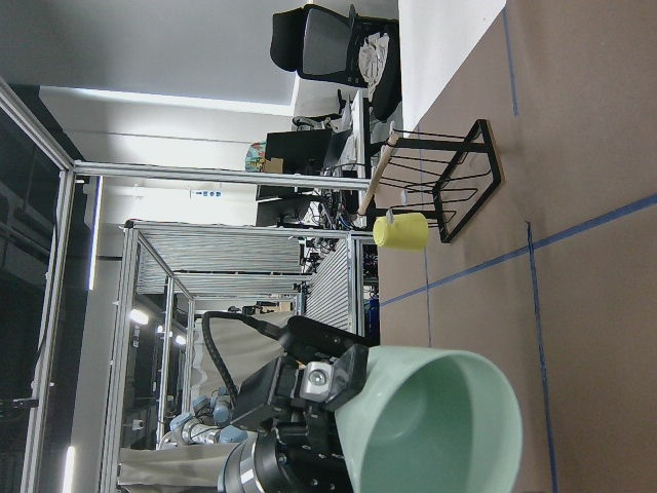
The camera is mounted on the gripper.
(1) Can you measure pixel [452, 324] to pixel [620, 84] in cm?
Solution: The actual distance between pixel [452, 324] and pixel [620, 84] is close to 53.6 cm.
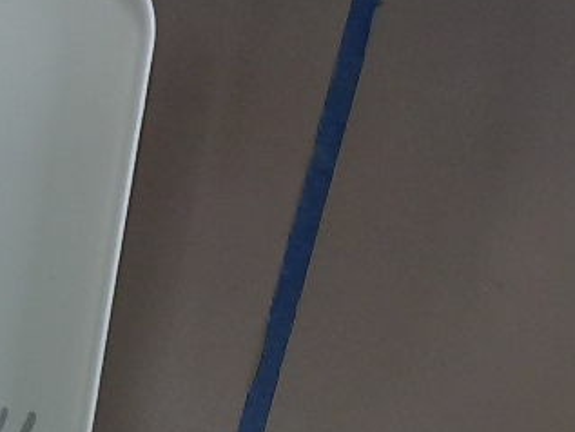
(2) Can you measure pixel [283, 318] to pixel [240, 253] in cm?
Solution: The actual distance between pixel [283, 318] and pixel [240, 253] is close to 3.1 cm.
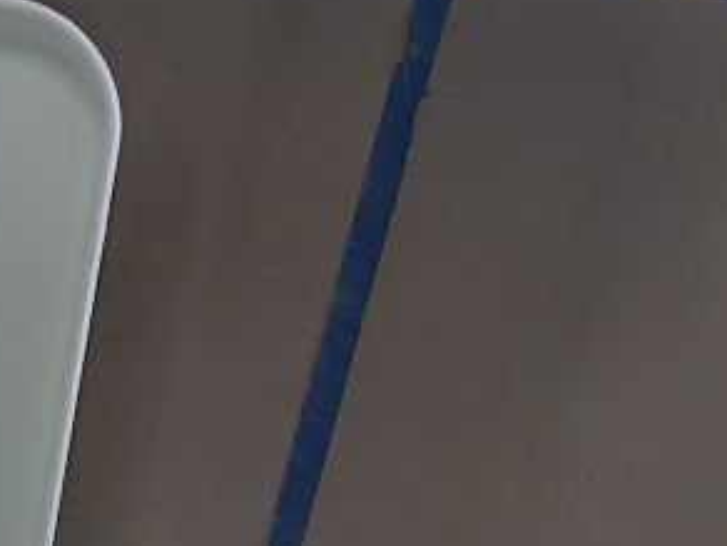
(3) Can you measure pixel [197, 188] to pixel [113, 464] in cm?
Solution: The actual distance between pixel [197, 188] and pixel [113, 464] is close to 8.1 cm.
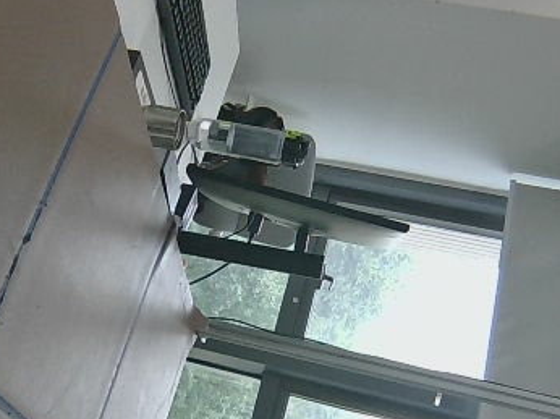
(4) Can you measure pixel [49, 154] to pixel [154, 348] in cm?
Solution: The actual distance between pixel [49, 154] and pixel [154, 348] is close to 57.0 cm.
